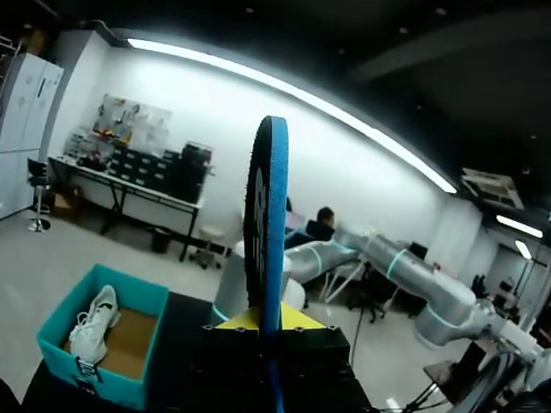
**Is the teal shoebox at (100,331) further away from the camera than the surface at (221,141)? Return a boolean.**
False

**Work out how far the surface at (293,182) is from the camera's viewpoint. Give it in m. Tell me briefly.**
Close to 3.30 m.

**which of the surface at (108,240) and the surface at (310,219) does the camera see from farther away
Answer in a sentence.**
That would be the surface at (310,219).

